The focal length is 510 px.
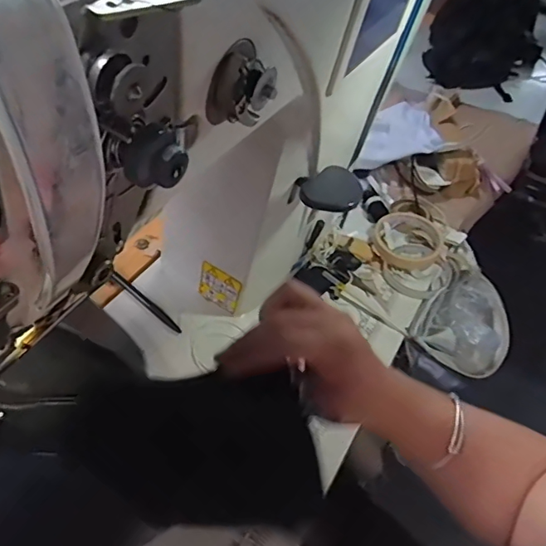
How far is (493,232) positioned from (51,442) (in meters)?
1.767

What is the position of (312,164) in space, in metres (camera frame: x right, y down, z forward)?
(0.033, -0.092, 0.434)

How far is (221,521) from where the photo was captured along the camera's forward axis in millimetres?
285

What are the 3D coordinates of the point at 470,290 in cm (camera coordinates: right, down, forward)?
(25.4, 2.3, 65.7)

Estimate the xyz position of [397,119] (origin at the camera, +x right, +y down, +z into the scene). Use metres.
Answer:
(0.190, -0.233, 0.780)

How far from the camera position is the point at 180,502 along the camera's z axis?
0.923ft

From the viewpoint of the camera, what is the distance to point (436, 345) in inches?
23.89

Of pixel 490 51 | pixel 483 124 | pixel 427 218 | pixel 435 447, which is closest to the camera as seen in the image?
pixel 435 447

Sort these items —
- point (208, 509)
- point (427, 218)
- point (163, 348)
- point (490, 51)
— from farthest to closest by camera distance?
point (490, 51)
point (427, 218)
point (163, 348)
point (208, 509)

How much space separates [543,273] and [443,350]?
4.762 ft

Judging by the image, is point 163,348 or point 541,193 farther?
point 541,193

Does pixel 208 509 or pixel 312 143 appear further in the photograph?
pixel 312 143

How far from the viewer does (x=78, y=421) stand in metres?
0.284

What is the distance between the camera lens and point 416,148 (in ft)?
2.470

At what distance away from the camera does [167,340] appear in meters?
0.534

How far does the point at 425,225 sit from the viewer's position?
68.5 centimetres

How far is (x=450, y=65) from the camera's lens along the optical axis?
101.6 cm

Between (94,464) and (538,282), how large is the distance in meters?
1.894

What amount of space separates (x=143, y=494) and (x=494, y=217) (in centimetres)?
172.7

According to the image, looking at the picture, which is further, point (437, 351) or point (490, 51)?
point (490, 51)

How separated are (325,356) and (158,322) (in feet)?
0.894

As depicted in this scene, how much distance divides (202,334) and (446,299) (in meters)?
0.317

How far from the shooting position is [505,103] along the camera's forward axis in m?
0.950
